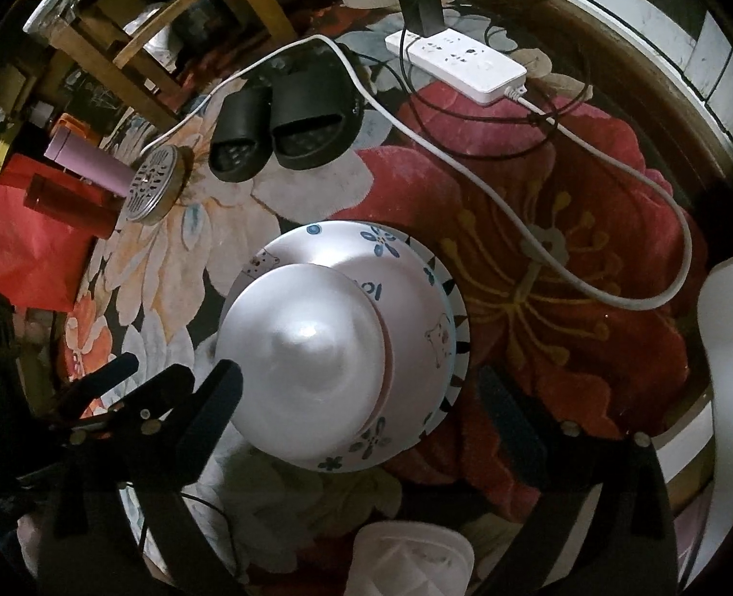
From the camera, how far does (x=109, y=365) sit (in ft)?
0.532

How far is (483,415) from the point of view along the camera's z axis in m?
0.218

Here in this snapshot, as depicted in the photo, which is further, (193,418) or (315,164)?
(315,164)

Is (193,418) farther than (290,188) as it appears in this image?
No

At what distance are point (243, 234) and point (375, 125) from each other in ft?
0.640

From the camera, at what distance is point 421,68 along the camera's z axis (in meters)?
0.285

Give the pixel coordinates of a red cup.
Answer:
(67, 206)

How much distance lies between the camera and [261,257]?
231 millimetres

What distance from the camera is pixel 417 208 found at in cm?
26.3

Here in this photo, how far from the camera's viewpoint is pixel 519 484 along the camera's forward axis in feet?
0.627

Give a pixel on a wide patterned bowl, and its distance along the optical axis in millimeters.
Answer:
[409, 288], 214 millimeters

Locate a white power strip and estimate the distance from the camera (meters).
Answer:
(458, 61), 0.252 meters

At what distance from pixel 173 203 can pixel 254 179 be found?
0.158m

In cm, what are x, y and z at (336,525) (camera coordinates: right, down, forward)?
(-2.6, 21.8, 22.0)

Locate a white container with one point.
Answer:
(414, 558)

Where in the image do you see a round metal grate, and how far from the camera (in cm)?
[156, 184], 33.1 cm

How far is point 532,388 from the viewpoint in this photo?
0.684 ft

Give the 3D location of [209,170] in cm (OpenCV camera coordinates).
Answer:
(-22.3, -18.1, 35.2)

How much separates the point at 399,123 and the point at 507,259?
0.175 meters

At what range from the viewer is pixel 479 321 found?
0.758 feet

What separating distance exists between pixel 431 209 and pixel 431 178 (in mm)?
35

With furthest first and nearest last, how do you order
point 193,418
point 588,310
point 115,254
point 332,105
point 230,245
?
point 115,254, point 230,245, point 332,105, point 588,310, point 193,418
